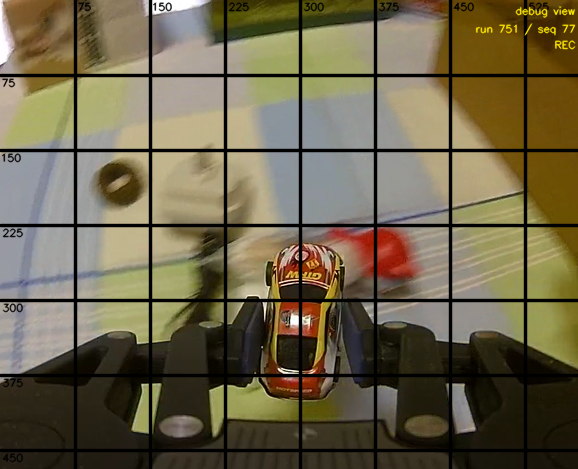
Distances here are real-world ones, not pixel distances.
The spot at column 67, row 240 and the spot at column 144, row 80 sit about 231 mm from each other.
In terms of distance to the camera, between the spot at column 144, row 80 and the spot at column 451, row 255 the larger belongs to the spot at column 144, row 80.
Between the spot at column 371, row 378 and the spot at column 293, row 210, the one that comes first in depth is the spot at column 371, row 378.
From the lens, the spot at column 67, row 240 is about 323 mm away.
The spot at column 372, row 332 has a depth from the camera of 110 mm.
